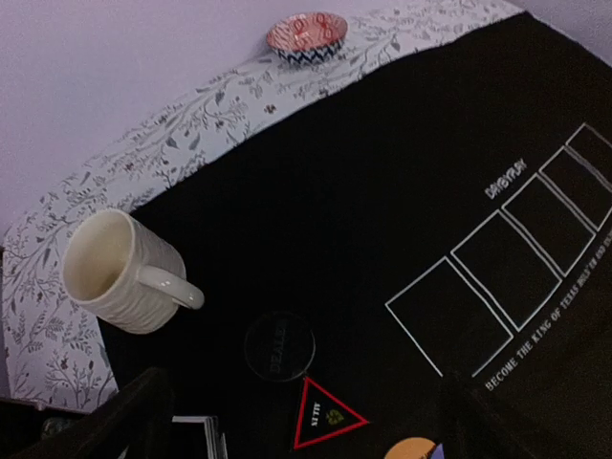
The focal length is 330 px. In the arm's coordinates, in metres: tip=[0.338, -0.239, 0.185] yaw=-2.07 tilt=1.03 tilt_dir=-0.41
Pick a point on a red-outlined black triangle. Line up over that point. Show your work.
Red-outlined black triangle: at (361, 421)
Where the gripper would land: (335, 404)
Gap right in the picture ≈ 0.019 m
Gap up in the picture ≈ -0.015 m
Picture right, in the arm's axes = (cos(yaw), sin(yaw)) = (cos(-2.07), sin(-2.07)) = (-0.479, -0.878)
Picture up, in the arm's axes = (-sin(yaw), cos(yaw)) = (0.878, -0.479)
Move = gap right × picture right + gap up × picture up = 0.019 × (-0.479, -0.878) + (-0.015) × (0.878, -0.479) = (-0.022, -0.009) m
Goal = tip + move = (0.338, -0.239) + (-0.022, -0.009) = (0.316, -0.248) m
Distance to move = √((-0.022)² + (-0.009)²) = 0.024 m
Lined up already (within 0.02 m)? 0.024 ≥ 0.02, so no
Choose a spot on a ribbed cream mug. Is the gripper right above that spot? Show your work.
Ribbed cream mug: at (120, 253)
Where the gripper would land: (335, 404)
Gap right in the picture ≈ -0.196 m
Gap up in the picture ≈ 0.122 m
Picture right, in the arm's axes = (cos(yaw), sin(yaw)) = (cos(-2.07), sin(-2.07)) = (-0.479, -0.878)
Picture up, in the arm's axes = (-sin(yaw), cos(yaw)) = (0.878, -0.479)
Move = gap right × picture right + gap up × picture up = -0.196 × (-0.479, -0.878) + 0.122 × (0.878, -0.479) = (0.201, 0.114) m
Goal = tip + move = (0.338, -0.239) + (0.201, 0.114) = (0.539, -0.125) m
Distance to move = √(0.201² + 0.114²) = 0.231 m
Lined up (within 0.02 m)? 0.231 ≥ 0.02, so no
